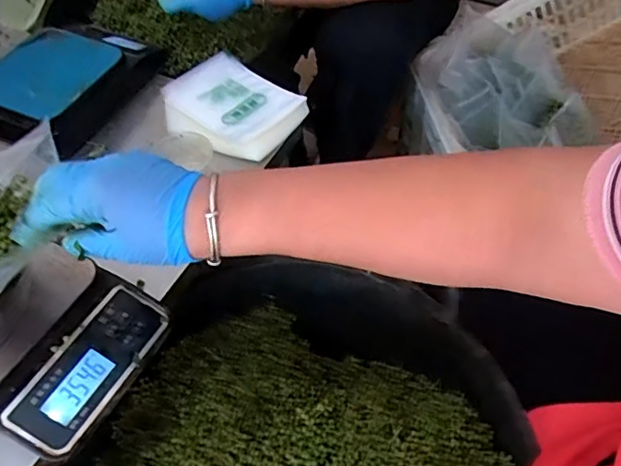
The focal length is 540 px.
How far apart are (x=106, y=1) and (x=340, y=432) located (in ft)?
2.637

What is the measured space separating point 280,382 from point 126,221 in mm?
363

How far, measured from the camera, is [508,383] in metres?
0.528

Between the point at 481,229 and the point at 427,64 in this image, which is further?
the point at 427,64

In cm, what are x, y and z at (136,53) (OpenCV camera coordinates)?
(-23.0, -23.7, 73.1)

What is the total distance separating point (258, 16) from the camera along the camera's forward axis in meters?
0.884

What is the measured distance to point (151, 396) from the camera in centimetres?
62.7

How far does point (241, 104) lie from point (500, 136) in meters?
0.381

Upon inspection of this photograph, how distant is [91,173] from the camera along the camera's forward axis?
32.6 cm

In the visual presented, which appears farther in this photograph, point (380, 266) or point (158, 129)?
point (158, 129)

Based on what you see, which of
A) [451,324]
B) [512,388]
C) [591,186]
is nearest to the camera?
[591,186]

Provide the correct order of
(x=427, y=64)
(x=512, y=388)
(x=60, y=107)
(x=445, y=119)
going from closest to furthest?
(x=512, y=388)
(x=60, y=107)
(x=445, y=119)
(x=427, y=64)

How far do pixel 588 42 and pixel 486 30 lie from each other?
0.259 metres

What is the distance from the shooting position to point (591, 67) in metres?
0.974

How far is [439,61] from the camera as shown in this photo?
1002 mm

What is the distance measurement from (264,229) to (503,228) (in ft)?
0.474

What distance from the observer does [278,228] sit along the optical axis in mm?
336

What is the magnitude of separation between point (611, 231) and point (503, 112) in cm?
58.2

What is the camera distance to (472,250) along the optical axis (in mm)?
333

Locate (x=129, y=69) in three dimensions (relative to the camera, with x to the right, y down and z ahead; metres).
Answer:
(-0.237, -0.214, 0.723)

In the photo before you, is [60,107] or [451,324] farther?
[60,107]

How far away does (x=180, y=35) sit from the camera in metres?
0.864

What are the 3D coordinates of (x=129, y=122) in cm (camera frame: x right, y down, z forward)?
(-23.3, -14.2, 70.8)
